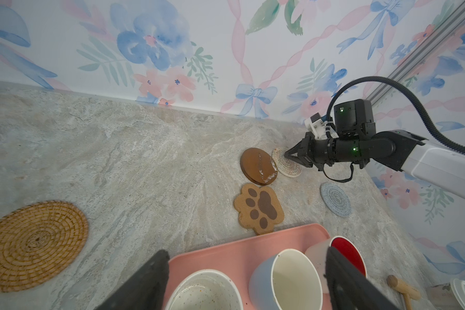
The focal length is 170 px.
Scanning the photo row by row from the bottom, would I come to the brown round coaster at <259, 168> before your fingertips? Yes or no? No.
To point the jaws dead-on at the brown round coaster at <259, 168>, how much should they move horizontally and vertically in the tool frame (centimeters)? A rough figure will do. In the tool frame, pointing the fingers straight at the brown round coaster at <259, 168> calls for a shift of 4 centimeters right and 14 centimeters down.
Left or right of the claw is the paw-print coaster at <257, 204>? Right, I think.
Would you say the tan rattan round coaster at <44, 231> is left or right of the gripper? It's left for the tan rattan round coaster at <44, 231>.
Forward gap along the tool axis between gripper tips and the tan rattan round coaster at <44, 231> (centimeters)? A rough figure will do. The tan rattan round coaster at <44, 231> is 11 centimeters ahead.
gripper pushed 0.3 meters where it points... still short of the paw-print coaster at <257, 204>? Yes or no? No
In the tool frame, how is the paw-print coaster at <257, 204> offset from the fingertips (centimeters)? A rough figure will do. Measured from the fingertips in the gripper's frame, the paw-print coaster at <257, 204> lies 3 centimeters right, 18 centimeters down and 24 centimeters forward.
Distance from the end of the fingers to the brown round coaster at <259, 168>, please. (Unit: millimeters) 359 millimeters in a straight line.
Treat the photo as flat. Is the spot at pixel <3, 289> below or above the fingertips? In the photo, the spot at pixel <3, 289> is below the fingertips.
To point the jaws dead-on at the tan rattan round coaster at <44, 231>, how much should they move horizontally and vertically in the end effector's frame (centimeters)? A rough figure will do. The alignment correction needed for the tan rattan round coaster at <44, 231> in the end effector's frame is 28 centimeters left and 11 centimeters down.
